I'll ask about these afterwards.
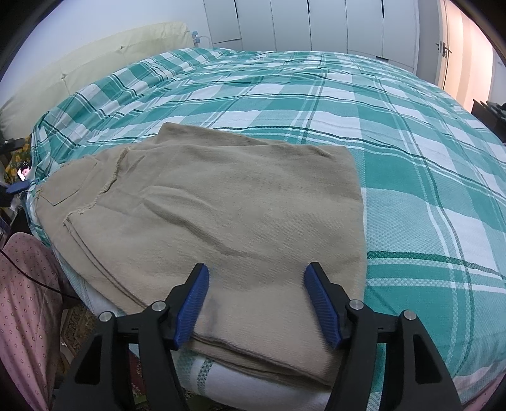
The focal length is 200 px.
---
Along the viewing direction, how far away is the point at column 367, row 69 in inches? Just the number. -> 22.7
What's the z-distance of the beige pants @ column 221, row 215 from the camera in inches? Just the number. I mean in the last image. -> 5.7
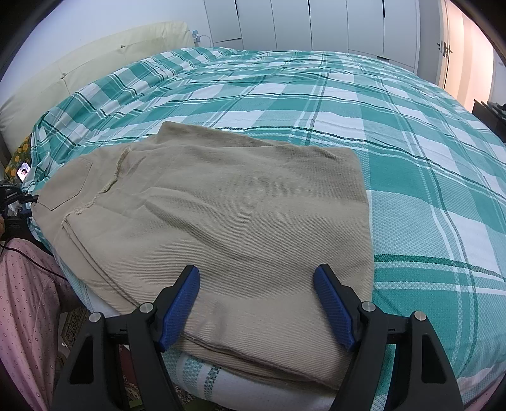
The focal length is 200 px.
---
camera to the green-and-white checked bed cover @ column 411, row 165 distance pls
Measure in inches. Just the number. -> 7.2
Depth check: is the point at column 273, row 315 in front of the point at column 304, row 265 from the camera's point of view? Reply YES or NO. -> YES
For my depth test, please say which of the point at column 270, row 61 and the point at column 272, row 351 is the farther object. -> point at column 270, row 61
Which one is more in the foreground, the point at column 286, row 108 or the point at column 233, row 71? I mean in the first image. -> point at column 286, row 108
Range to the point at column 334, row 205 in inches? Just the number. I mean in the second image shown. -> 5.7
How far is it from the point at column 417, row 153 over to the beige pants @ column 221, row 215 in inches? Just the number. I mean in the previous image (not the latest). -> 11.1
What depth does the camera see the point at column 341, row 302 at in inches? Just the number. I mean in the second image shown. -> 3.1
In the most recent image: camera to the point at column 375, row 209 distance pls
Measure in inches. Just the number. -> 5.9
